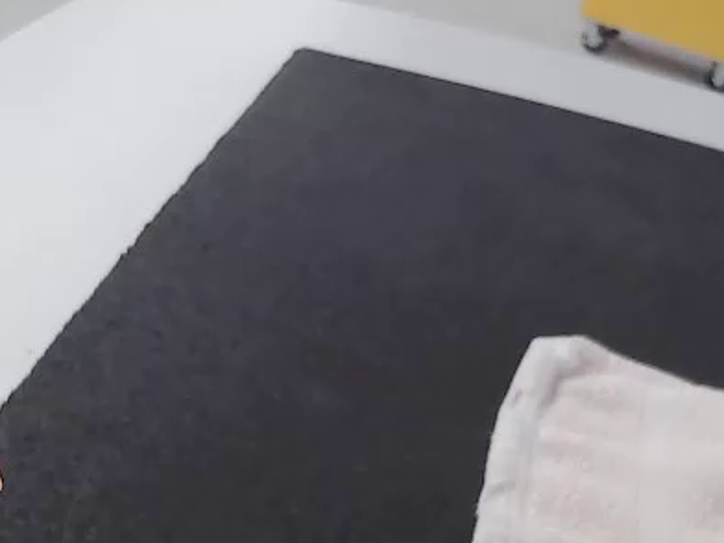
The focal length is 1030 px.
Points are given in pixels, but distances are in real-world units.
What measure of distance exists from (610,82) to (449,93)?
225 mm

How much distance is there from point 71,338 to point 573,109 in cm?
55.9

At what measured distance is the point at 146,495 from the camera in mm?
374

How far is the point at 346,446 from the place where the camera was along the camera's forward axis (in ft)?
1.390

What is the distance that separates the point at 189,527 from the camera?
364 millimetres

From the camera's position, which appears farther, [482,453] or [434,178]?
[434,178]

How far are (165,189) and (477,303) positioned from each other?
204 millimetres

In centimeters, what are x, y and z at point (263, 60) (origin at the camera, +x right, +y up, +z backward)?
(-8.5, 18.0, -85.4)

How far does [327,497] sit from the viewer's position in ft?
1.291

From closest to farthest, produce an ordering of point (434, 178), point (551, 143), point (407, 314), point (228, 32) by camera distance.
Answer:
point (407, 314), point (434, 178), point (551, 143), point (228, 32)

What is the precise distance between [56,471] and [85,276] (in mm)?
159

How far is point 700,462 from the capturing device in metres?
0.445

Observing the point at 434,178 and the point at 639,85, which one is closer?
the point at 434,178

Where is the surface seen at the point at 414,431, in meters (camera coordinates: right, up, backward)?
(0.023, -0.069, -0.439)

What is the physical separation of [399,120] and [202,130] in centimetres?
15.4

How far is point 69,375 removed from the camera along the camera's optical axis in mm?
429

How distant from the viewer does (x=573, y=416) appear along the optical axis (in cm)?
46.4

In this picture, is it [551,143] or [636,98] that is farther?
[636,98]

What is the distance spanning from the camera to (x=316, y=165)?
0.666m

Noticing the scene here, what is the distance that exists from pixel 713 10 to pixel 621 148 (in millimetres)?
2981

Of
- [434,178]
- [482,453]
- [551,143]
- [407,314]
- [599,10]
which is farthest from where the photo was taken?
[599,10]

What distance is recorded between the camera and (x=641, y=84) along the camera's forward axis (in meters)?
0.993

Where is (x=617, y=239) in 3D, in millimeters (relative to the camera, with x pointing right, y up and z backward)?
(166, 21, -647)
